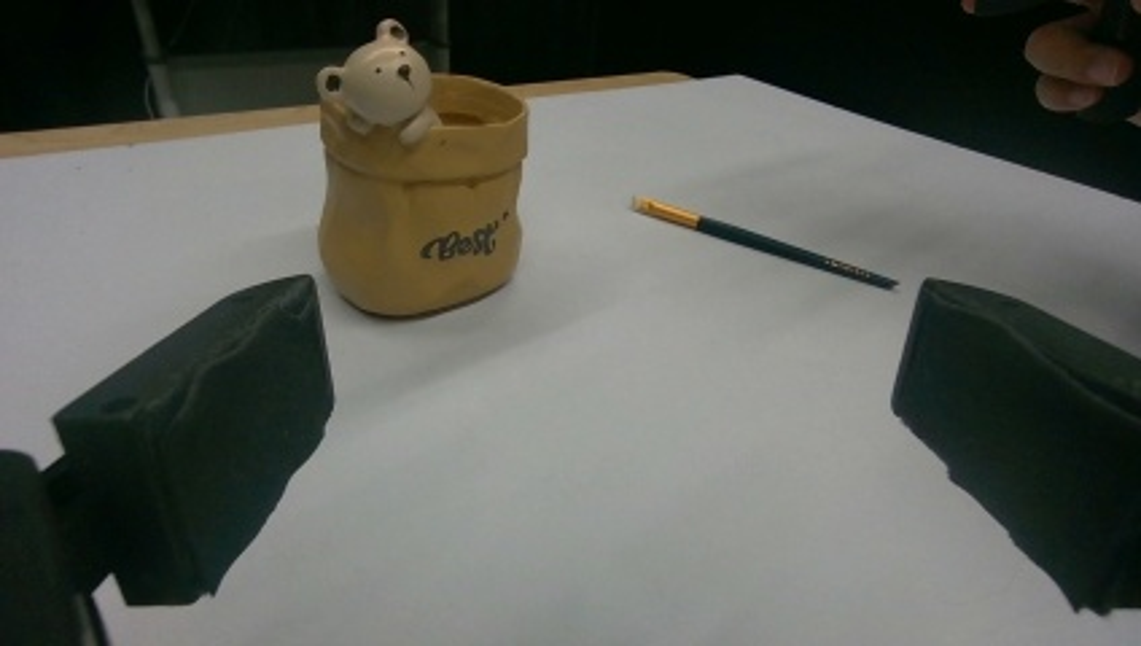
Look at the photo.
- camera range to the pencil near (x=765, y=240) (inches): 13
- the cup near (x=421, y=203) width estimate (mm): 73
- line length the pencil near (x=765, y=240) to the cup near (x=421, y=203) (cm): 20
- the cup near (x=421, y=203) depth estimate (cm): 21
